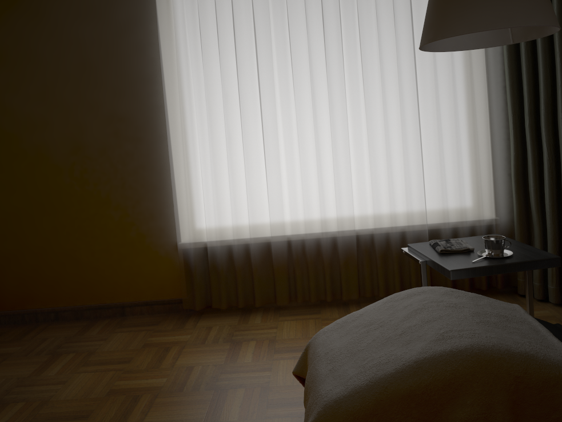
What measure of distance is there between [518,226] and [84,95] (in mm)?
2902

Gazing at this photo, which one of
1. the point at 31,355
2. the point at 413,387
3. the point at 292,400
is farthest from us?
the point at 31,355

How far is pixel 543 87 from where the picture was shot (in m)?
2.82

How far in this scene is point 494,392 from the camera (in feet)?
4.72

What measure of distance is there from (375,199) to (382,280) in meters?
0.52

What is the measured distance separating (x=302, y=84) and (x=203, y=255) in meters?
1.29

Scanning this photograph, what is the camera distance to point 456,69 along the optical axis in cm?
308

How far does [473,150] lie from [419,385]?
6.80 feet

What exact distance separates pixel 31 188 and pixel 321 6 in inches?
89.4

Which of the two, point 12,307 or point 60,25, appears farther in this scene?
point 12,307

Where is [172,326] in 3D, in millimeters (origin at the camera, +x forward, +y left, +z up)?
(3266, 684, -721)

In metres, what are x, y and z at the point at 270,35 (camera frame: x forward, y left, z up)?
(3.08, 0.07, 1.10)

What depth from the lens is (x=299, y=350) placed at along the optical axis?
2752 mm

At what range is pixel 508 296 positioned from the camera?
3.23 m

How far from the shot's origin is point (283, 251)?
3.29 meters

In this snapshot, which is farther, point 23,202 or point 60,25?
point 23,202

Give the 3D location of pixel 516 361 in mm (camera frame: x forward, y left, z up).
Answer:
(1444, -655, -416)

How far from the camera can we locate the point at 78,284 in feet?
11.5

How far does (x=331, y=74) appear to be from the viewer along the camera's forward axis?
310 cm

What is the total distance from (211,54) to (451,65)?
1503 mm

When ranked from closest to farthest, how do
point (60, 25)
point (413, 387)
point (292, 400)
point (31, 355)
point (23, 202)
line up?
point (413, 387) → point (292, 400) → point (31, 355) → point (60, 25) → point (23, 202)

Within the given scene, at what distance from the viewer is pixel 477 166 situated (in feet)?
10.3
